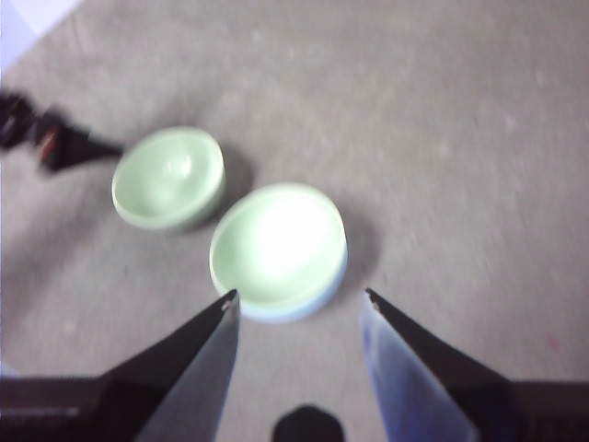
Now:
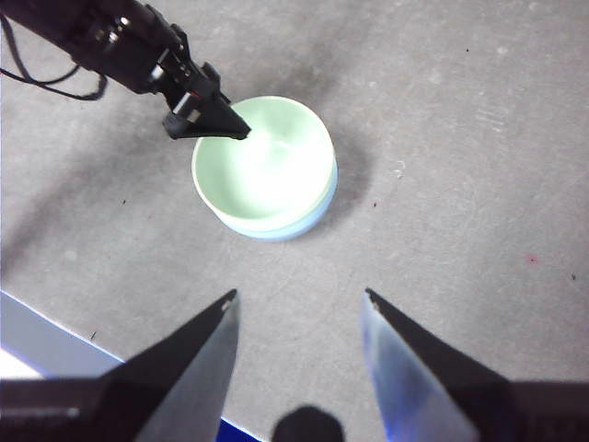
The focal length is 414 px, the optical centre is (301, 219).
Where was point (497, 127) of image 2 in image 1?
[509, 199]
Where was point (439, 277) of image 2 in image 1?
hidden
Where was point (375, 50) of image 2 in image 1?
[382, 119]
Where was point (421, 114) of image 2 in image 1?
[431, 185]
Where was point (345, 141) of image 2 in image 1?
[354, 213]
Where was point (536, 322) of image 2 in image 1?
hidden
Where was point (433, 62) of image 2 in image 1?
[441, 132]
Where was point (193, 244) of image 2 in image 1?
hidden
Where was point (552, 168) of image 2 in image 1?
[569, 243]
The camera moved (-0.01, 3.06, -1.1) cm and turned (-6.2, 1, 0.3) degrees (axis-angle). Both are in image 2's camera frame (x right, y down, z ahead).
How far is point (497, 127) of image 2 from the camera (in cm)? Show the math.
In image 1: (509, 199)
Lens distortion: small
Corrected for the turn = (509, 199) rotated by (6.2, -1, -0.3) degrees = (502, 153)
Parallax in y = 153 − 127 = 26 px
Pixels from centre = 153 − 219 = -66 px
Depth = (focal length × move down − pixels from centre × move ahead) ÷ parallax = (414 × 3.06 − (-66) × (-1.1)) ÷ 26 = (1266.84 − 72.6) ÷ 26 = 1194.24 ÷ 26 = 45.9 cm
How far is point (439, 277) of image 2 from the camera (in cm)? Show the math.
In image 1: hidden, so can't triangulate
Estimated depth ≈ 40.3 cm
